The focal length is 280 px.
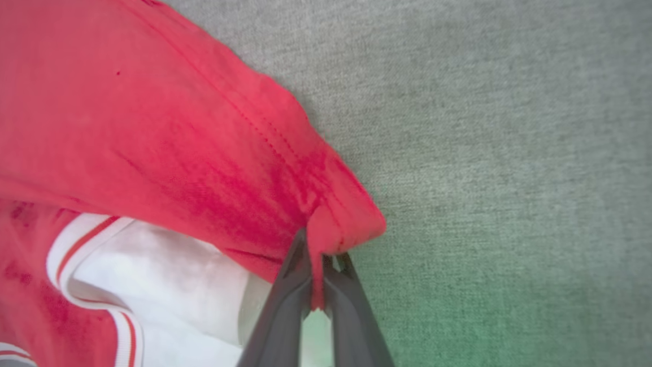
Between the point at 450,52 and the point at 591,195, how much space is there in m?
0.06

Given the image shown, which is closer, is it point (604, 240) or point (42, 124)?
point (604, 240)

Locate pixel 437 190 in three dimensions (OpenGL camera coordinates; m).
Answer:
(0.037, -0.003, -0.096)

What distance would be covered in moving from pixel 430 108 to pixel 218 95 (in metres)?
0.08

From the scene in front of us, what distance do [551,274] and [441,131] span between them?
5.6 cm

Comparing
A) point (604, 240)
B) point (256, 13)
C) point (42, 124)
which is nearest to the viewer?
point (604, 240)

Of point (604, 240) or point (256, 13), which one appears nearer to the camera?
point (604, 240)

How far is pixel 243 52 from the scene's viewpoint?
0.12m

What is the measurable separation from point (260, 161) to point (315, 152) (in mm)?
21

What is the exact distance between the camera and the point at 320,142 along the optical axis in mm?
105

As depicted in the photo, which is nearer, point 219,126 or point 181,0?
point 219,126

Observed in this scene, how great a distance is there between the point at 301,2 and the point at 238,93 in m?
0.04

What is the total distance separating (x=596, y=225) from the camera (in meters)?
0.09

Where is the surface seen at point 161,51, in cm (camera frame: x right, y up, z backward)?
(-7.3, 5.9, -12.0)

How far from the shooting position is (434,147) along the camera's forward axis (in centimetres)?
9.7

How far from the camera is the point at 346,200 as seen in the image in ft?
0.32

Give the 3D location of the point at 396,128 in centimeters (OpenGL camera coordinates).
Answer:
(2.5, 1.9, -10.0)

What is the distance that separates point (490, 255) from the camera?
9.2 centimetres

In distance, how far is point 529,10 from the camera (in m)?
0.09

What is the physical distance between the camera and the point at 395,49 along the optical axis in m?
0.10

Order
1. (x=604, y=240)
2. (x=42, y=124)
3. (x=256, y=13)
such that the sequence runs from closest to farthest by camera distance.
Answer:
(x=604, y=240) < (x=256, y=13) < (x=42, y=124)

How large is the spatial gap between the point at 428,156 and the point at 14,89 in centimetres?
23.5

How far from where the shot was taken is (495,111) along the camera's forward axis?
0.09 meters
